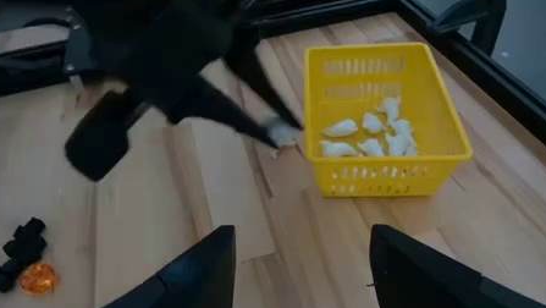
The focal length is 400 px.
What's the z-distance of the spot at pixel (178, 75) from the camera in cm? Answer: About 17.2 centimeters from the camera.
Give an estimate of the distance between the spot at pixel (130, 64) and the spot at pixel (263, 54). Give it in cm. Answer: roughly 34.2 centimeters
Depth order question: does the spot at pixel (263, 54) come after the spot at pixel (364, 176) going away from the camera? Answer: yes
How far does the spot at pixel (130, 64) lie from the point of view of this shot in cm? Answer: Looks like 16.1 centimeters.
